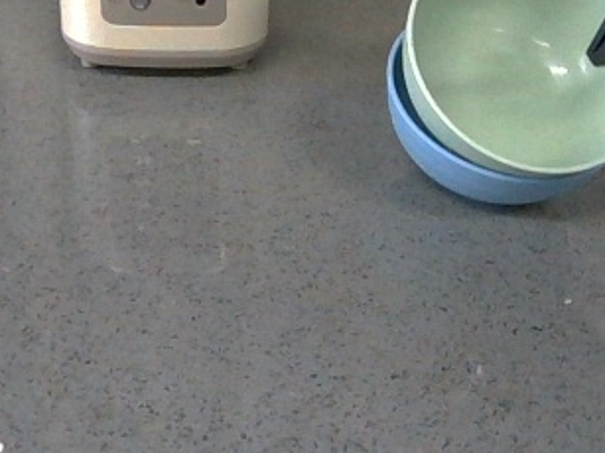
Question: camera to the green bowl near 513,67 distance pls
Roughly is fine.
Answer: 491 millimeters

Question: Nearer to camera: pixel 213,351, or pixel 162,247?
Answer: Pixel 213,351

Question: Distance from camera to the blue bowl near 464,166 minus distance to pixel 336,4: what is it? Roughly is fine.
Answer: -280 millimeters

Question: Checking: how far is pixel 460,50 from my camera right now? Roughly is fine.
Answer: 485 millimeters

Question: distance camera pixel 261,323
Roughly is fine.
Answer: 367 millimeters

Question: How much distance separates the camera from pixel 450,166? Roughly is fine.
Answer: 442 millimeters

